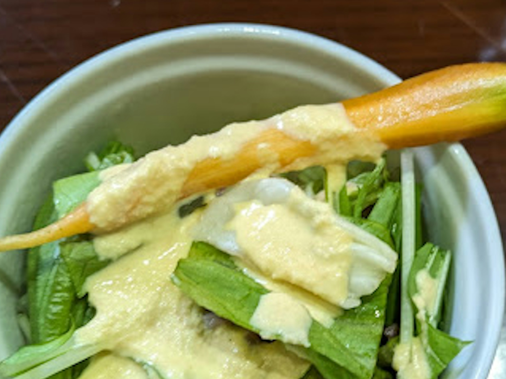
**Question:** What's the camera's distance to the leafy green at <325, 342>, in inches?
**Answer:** 10 in

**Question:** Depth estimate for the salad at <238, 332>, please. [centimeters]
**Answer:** 26 cm

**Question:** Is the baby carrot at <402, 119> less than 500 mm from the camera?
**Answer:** Yes

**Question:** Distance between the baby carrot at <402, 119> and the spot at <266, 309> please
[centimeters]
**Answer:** 6 cm

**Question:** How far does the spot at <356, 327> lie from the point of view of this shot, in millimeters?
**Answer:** 263 mm

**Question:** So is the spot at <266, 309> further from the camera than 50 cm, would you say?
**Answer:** No

